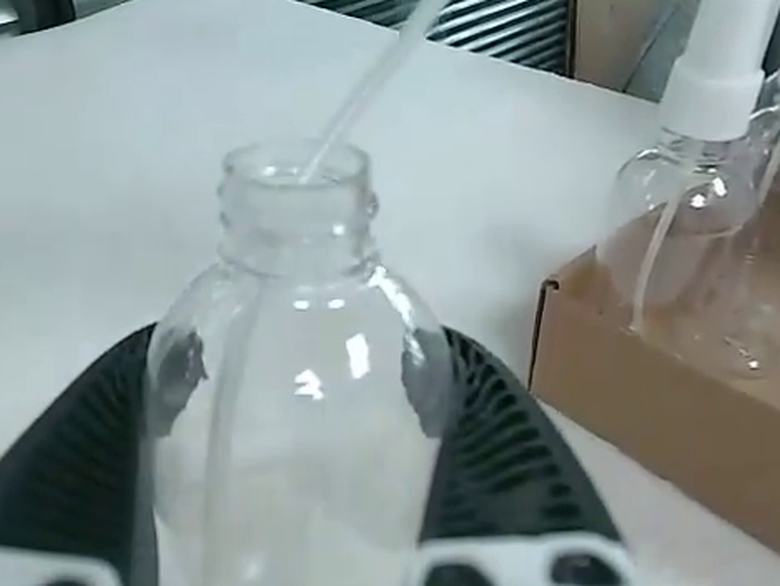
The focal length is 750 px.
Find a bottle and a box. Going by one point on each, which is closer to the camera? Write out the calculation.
Bottle: at (301, 390), depth: about 10.9 cm
Box: at (737, 443), depth: about 21.8 cm
Depths: 10.9 < 21.8
Answer: bottle
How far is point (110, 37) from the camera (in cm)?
61.4
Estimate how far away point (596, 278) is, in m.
0.259
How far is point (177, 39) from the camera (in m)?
0.608
